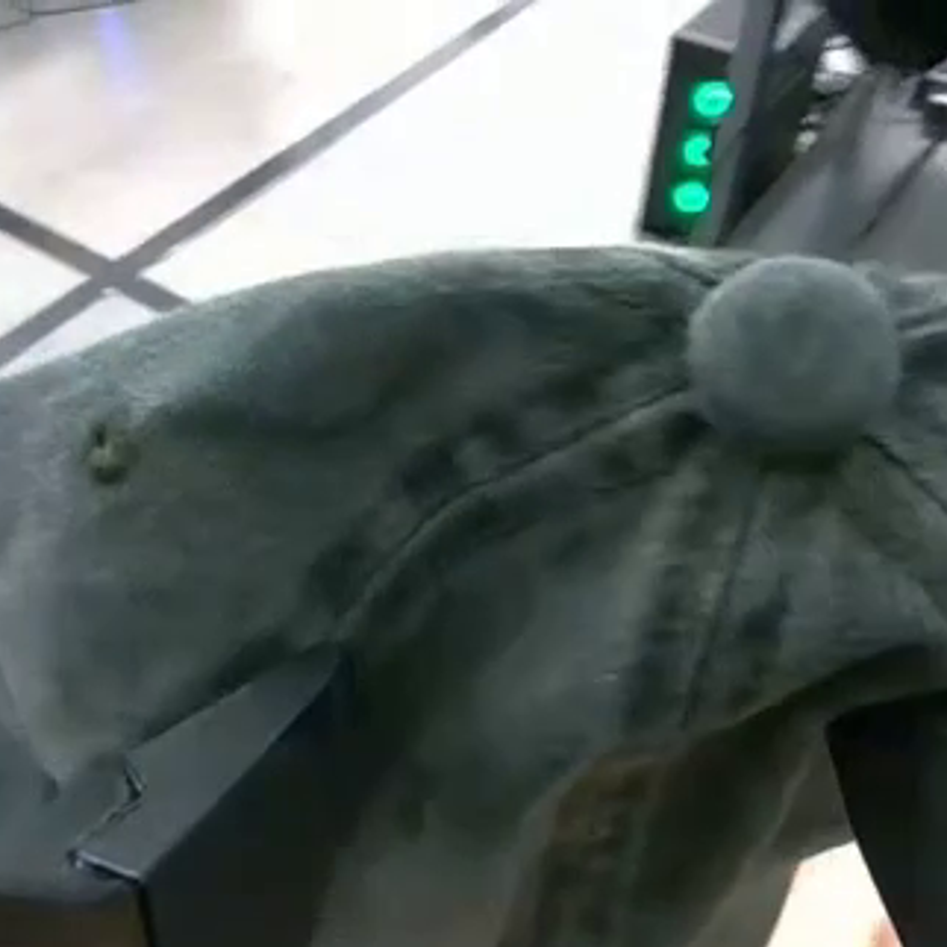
Could you tell me the side and height adjustment to line the gripper up with the button at pixel (795, 333)? Answer in a sentence.
Answer: The move is 17 millimeters right and 43 millimeters up.
How far does the crown at pixel (677, 589) sit to either side of the jaws? Tell me briefly.
Answer: Maybe 6 millimeters right.
Please report the distance between the lens and the crown at pixel (677, 589). Tell me briefly.
Answer: Roughly 90 millimeters.
In the picture from the camera on the wrist, what's the up/down difference between the crown at pixel (677, 589) and the gripper's direction line? Tell me briefly.
Answer: About 20 millimeters up.
